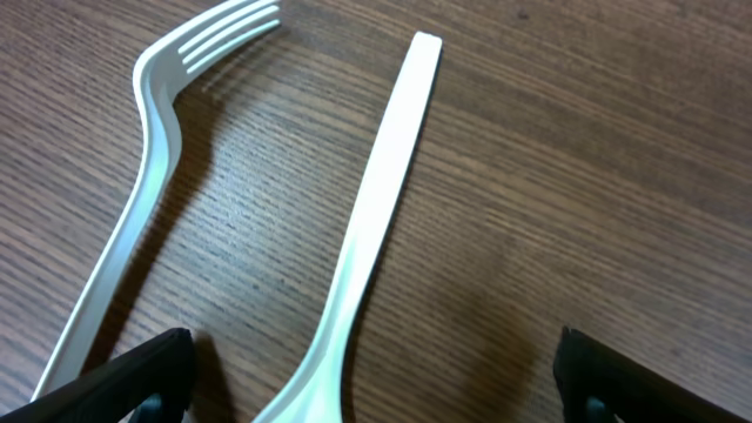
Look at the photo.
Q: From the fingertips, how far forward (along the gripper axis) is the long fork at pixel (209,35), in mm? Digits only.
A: 58
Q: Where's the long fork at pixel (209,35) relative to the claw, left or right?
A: left
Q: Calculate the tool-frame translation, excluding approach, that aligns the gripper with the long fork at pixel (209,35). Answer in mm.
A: 51 to the left, 70 up
